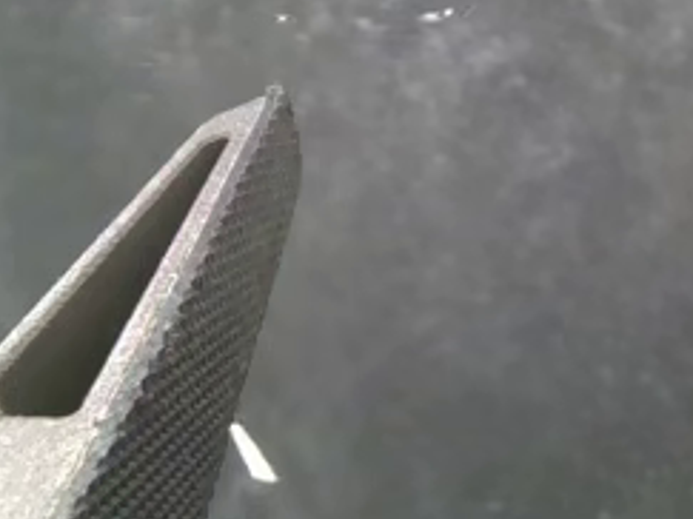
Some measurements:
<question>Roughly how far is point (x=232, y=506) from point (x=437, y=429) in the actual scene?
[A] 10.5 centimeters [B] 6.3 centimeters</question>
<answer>B</answer>
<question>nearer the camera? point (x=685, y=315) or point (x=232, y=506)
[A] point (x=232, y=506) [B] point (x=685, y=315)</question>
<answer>B</answer>
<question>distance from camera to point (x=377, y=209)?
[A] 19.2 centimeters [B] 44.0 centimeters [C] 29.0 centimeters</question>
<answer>C</answer>
